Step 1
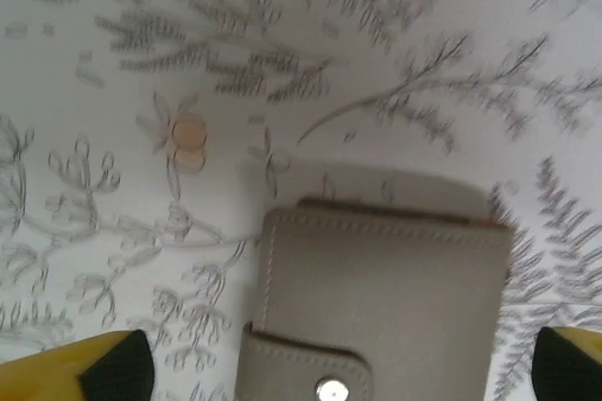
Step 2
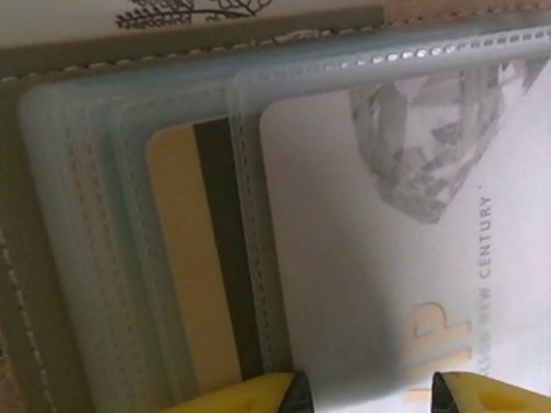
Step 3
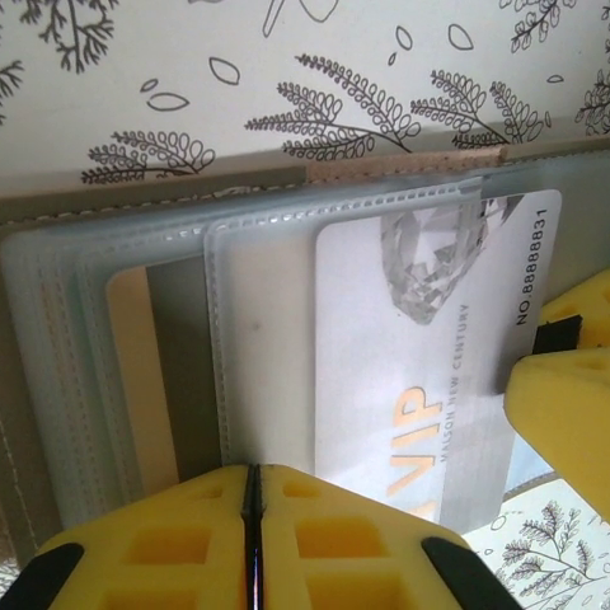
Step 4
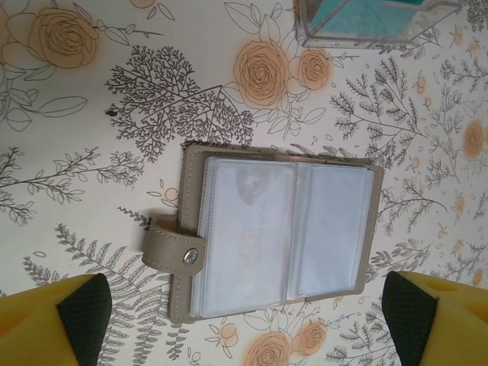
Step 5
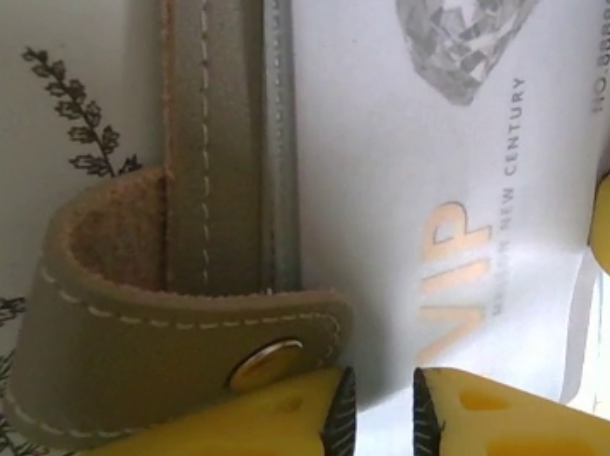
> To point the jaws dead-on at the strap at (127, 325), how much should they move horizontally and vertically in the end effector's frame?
2.6 cm to the left / 2.8 cm up.
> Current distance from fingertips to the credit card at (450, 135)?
3.8 cm.
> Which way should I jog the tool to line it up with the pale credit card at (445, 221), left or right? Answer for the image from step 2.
Right.
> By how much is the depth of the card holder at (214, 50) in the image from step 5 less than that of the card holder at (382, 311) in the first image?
6.4 cm.
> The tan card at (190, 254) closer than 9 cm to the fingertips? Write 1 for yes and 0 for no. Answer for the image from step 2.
1
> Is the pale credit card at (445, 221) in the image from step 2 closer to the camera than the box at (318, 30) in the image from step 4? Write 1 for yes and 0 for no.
1
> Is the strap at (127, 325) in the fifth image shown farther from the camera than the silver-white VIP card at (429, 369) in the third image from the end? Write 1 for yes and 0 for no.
0
